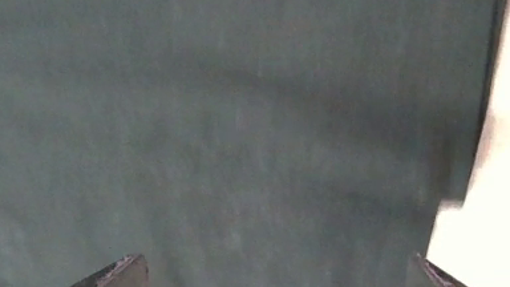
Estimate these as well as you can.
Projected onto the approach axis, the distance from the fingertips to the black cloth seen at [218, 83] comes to ten centimetres.
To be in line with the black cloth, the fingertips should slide three centimetres left.
